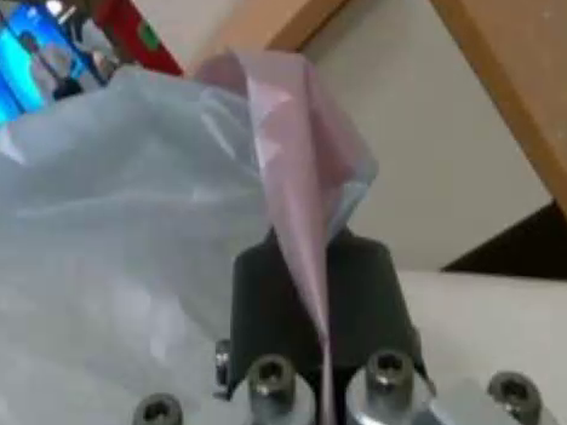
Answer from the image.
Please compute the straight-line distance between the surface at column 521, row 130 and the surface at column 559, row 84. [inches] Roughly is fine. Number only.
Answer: 4
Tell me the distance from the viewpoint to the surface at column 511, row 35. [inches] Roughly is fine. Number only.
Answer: 15
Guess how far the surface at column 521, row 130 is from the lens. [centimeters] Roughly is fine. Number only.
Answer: 37
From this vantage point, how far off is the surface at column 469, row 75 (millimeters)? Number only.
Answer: 357
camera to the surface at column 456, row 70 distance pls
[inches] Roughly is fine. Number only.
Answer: 14
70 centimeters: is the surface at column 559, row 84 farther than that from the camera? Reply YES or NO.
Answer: NO
